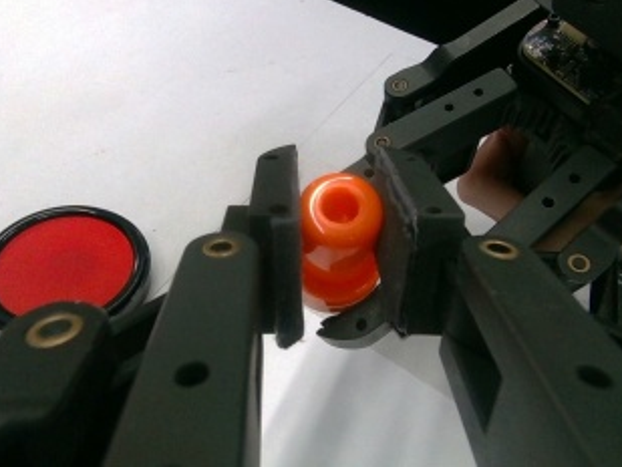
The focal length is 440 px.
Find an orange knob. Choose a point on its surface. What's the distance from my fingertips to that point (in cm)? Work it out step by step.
Where the fingertips would meet: at (325, 206), depth ≈ 10.8 cm
Orange knob: at (339, 200), depth ≈ 10.4 cm
Ahead = object depth - fingertip depth = 10.4 - 10.8 = -0.4 cm
Right of the fingertips ≈ 0.3 cm
Down from the fingertips ≈ -0.1 cm
Distance = √(ahead² + right² + down²) = √((-0.4)² + 0.3² + (-0.1)²) = 0.5 cm
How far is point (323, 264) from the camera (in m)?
0.10
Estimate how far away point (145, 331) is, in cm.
7.5
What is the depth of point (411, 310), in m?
0.09
